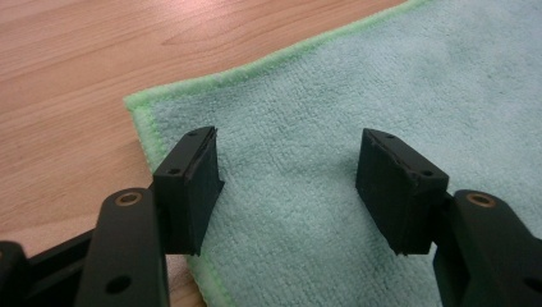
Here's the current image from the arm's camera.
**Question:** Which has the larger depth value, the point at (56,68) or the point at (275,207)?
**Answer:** The point at (56,68).

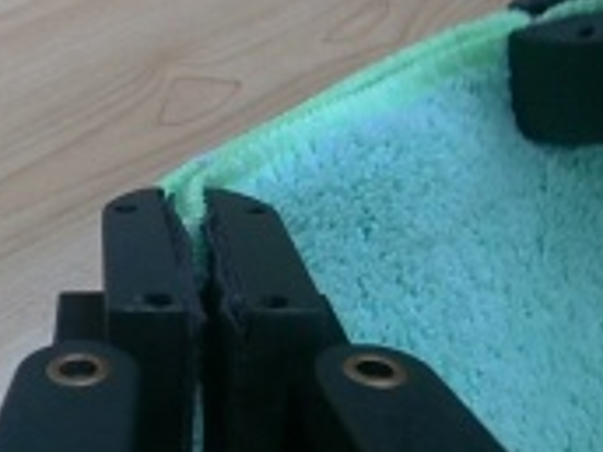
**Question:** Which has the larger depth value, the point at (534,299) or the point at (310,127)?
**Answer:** The point at (534,299).

